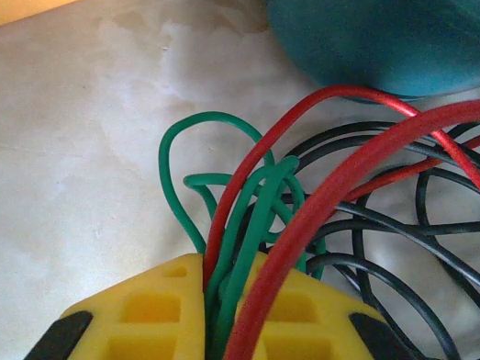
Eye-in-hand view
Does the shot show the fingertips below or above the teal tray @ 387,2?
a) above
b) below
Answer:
b)
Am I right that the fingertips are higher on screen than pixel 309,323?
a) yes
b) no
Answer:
a)
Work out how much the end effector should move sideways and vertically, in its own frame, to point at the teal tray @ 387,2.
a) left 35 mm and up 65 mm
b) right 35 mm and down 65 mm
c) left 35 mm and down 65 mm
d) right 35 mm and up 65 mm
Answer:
d)
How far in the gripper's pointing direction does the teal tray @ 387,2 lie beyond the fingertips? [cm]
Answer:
1.0 cm
